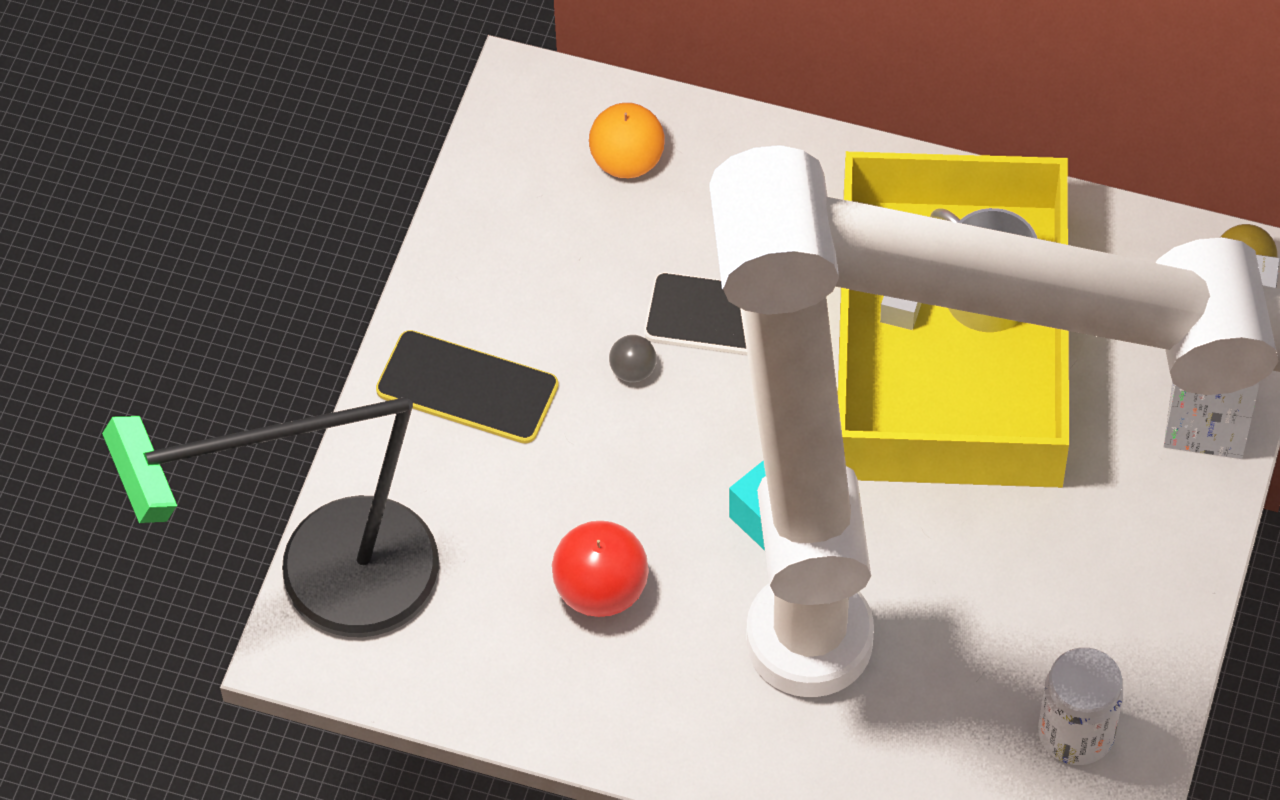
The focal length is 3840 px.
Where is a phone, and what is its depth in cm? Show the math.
Pixel: (468, 386)
Edges: (388, 361), (547, 411)
Size in pixels = √((547 − 388)² + (411 − 361)²) = 167 px
Real size ≈ 15.3 cm
Depth = focal length × real size ÷ size in pixels = 3840 × 15.3 ÷ 167 = 351.8 cm
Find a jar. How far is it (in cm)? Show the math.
Pixel: (1081, 706)
Edges: (1043, 698), (1119, 713)
Size in pixels = √((1119 − 1043)² + (713 − 698)²) = 77 px
Real size ≈ 6.4 cm
Depth = focal length × real size ÷ size in pixels = 3840 × 6.4 ÷ 77 = 319.2 cm
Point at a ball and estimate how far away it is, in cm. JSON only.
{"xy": [632, 358], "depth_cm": 340.3}
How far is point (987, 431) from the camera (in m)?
3.400
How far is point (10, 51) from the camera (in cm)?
469.6
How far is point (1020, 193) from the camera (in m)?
3.503
